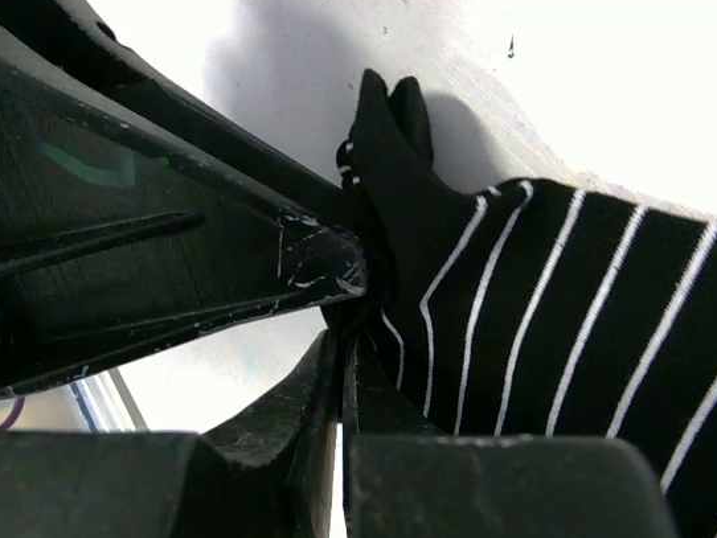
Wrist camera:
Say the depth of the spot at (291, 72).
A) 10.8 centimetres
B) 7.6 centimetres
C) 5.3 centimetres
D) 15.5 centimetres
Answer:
D
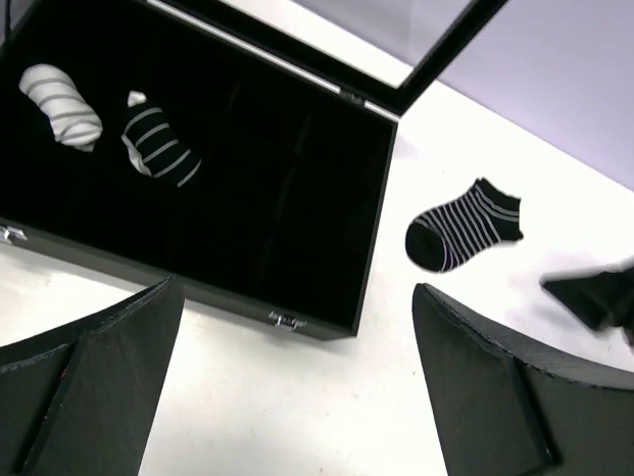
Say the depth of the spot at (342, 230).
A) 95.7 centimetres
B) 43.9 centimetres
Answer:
B
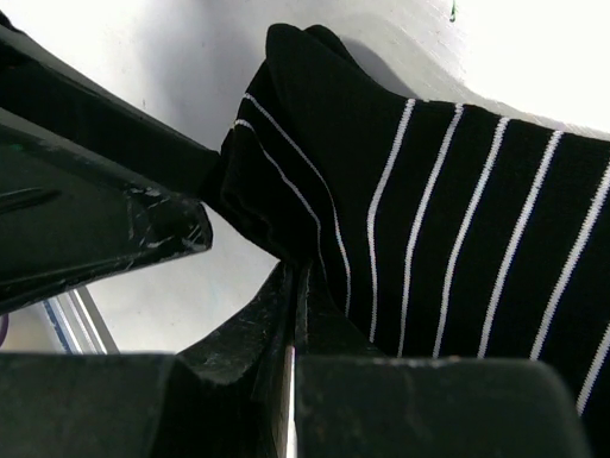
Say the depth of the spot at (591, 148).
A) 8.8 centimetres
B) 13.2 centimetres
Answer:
A
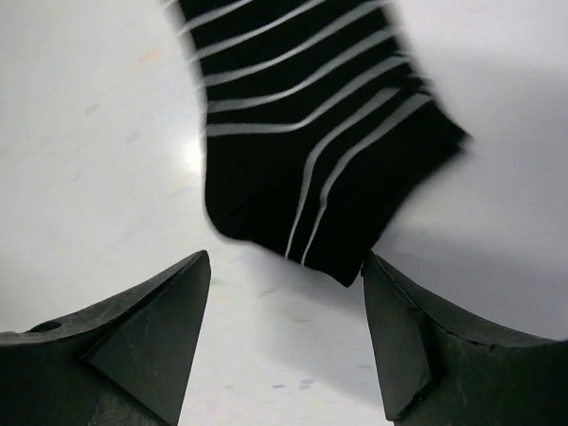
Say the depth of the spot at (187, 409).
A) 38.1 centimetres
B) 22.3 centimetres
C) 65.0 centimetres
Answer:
B
